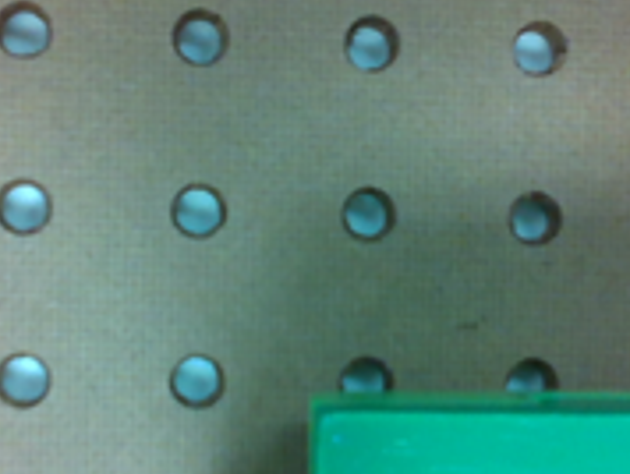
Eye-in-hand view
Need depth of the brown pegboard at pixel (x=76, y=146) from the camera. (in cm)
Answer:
roughly 15.9 cm
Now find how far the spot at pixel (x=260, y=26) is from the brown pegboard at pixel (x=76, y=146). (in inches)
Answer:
roughly 1.3 in
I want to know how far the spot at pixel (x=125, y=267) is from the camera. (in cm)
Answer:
roughly 15.9 cm
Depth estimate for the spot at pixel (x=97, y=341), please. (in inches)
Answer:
roughly 6.2 in
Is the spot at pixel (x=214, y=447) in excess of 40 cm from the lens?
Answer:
no
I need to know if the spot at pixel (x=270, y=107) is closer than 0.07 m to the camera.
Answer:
no
